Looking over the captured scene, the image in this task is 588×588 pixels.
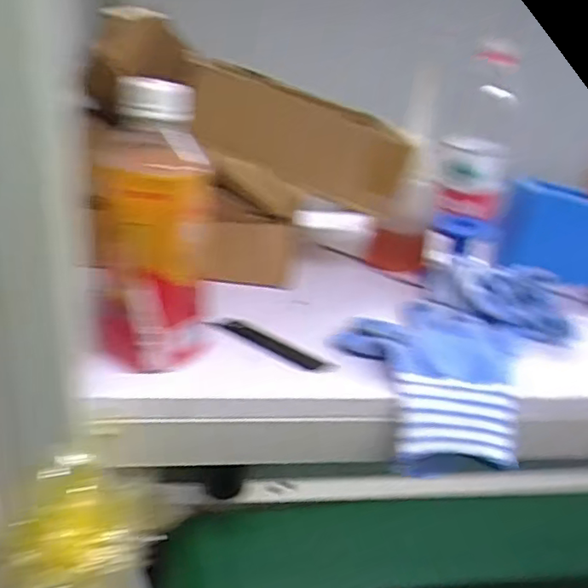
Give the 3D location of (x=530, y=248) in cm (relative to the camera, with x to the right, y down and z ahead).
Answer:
(45.0, -8.7, 118.0)

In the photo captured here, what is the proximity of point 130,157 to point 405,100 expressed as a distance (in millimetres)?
348

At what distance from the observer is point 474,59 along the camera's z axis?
58.9 centimetres

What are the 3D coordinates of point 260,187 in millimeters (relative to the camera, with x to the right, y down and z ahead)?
(-29, -90, 528)

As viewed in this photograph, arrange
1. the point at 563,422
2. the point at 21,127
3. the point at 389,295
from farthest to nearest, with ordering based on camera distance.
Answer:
the point at 563,422 > the point at 389,295 > the point at 21,127

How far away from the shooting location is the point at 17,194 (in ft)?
0.97

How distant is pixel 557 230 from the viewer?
109.1cm

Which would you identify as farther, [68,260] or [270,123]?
[270,123]

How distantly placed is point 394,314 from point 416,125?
224 millimetres

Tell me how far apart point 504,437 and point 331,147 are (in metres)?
0.34

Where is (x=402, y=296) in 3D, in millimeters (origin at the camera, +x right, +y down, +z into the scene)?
(95, 3, 544)

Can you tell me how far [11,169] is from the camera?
0.29 m

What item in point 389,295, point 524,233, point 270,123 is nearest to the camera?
point 389,295

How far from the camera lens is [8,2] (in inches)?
10.34

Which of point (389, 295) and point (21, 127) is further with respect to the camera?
point (389, 295)

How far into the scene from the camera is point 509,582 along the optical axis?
1282mm

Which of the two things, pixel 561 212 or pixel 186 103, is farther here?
pixel 561 212

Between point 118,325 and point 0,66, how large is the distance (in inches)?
6.94

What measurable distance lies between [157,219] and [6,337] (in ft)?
0.37

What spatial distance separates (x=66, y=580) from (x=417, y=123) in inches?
20.12

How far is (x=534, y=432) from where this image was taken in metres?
0.73

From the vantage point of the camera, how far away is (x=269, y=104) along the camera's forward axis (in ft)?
2.39

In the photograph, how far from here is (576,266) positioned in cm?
102.3
